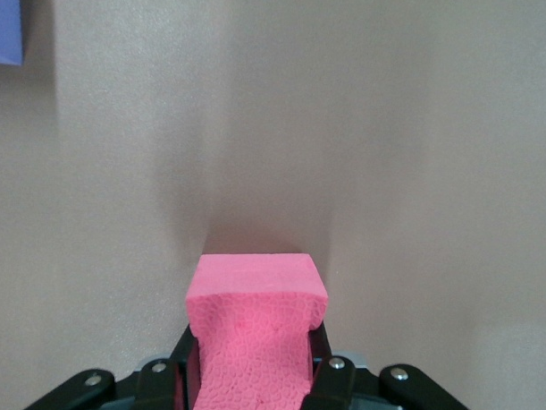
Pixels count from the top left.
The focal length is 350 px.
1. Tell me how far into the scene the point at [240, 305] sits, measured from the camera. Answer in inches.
5.4 in
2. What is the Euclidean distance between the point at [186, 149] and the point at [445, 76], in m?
0.150 m
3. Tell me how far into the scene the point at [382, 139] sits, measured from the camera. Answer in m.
0.194 m
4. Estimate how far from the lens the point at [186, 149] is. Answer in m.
0.181 m
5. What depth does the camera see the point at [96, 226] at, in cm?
18.0 cm
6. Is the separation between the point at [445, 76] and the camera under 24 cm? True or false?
true
